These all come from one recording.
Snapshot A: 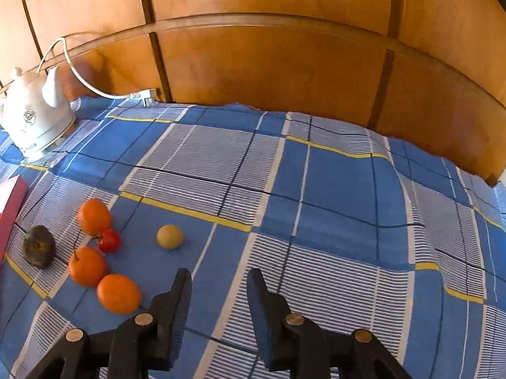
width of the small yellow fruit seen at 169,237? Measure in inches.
1.1 inches

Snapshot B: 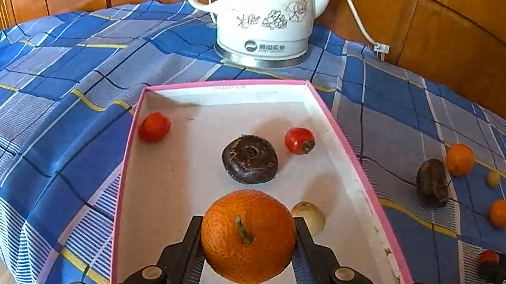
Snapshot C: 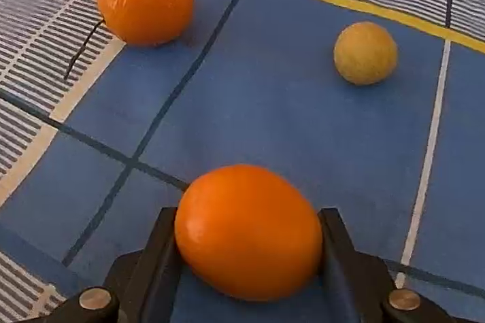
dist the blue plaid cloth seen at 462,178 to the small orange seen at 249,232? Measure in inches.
3.3 inches

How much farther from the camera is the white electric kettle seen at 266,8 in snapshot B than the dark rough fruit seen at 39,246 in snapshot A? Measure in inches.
3.9 inches

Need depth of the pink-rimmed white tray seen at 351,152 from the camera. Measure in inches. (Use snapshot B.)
8.5 inches

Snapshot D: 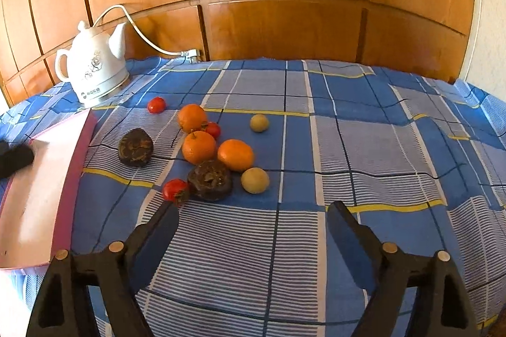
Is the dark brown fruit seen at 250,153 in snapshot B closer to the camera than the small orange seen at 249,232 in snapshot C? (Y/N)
N

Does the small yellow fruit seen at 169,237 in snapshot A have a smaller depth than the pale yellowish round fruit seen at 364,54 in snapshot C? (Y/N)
N

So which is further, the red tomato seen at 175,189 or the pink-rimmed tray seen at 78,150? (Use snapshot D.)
the pink-rimmed tray

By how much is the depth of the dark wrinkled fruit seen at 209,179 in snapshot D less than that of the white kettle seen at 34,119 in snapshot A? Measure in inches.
4.3 inches

